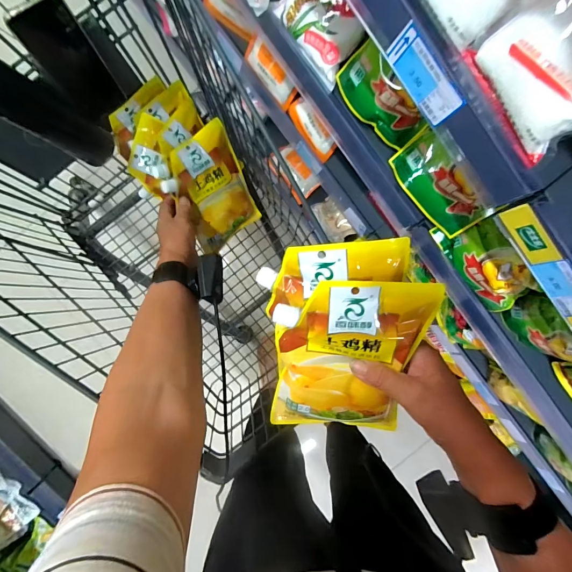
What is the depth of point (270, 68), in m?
0.639
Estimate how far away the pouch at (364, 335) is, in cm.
33.5
